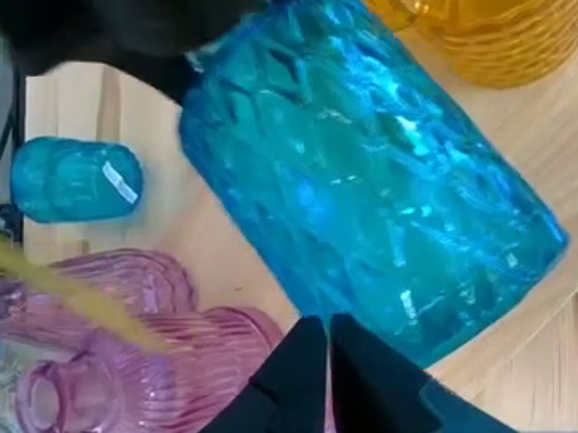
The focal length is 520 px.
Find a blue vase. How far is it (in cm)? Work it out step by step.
Pixel: (405, 234)
Opposite edges: (266, 263), (451, 99)
Apparent size = √((451 - 266)² + (263 - 99)²) = 247 px
True size ≈ 5.9 cm
Depth = focal length × true size / apparent size = 520 × 5.9 / 247 = 12.4 cm
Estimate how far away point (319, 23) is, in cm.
11.7
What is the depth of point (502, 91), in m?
0.23
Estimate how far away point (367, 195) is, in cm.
11.5
